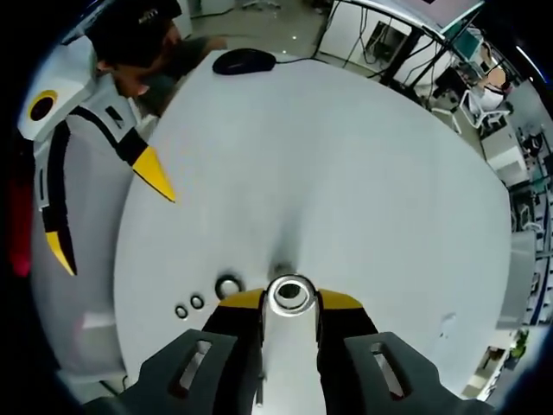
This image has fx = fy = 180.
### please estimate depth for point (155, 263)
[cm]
18

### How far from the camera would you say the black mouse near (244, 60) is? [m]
0.22

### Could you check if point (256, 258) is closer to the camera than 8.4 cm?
No

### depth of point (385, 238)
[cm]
21

